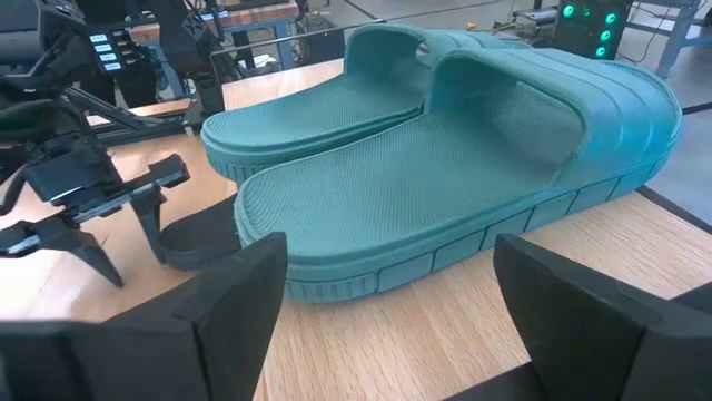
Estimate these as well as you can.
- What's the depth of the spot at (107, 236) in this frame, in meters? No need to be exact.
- The depth is 0.40 meters.
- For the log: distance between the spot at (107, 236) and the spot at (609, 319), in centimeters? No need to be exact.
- The distance is about 47 centimeters.
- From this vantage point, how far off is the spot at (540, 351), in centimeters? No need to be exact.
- Approximately 8 centimeters.
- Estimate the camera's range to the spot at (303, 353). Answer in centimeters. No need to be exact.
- It's roughly 27 centimeters from the lens.
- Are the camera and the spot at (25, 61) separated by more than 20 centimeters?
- Yes.
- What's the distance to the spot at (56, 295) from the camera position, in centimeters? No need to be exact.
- Close to 35 centimeters.
